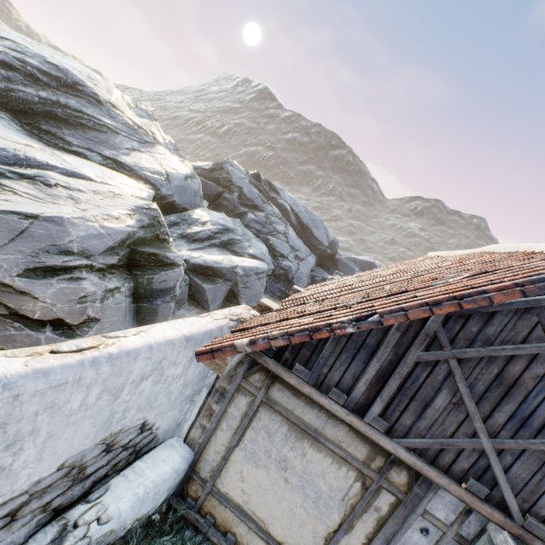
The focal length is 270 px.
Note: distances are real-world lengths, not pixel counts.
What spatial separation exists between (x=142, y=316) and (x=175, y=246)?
567cm

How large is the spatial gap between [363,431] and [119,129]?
1639 cm

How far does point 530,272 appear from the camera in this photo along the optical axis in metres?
2.47

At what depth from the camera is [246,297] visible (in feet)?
41.2

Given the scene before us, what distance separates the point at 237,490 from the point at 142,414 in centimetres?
196

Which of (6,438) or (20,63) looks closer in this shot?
(6,438)

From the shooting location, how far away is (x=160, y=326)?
10.7ft

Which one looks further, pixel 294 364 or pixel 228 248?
pixel 228 248

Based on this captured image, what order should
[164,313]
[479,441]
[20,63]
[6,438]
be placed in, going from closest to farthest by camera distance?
[6,438] < [479,441] < [164,313] < [20,63]

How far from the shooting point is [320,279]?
73.0 feet

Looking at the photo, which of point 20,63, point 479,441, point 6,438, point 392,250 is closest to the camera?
point 6,438

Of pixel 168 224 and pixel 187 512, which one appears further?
pixel 168 224

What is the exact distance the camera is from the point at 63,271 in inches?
183

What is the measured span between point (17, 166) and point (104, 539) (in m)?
8.92

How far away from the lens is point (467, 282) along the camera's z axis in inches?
110

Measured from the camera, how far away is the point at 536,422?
2.72m

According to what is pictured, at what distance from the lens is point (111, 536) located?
10.4 feet

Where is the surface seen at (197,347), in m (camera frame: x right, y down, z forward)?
(-0.99, 1.00, 3.61)

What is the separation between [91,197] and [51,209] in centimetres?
151

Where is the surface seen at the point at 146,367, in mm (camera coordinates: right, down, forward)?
(-1358, 1019, 2926)

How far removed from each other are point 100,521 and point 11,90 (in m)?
14.5

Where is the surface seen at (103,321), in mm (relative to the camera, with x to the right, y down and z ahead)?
(-3332, 965, 5371)

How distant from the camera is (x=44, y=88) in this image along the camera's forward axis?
38.0 ft
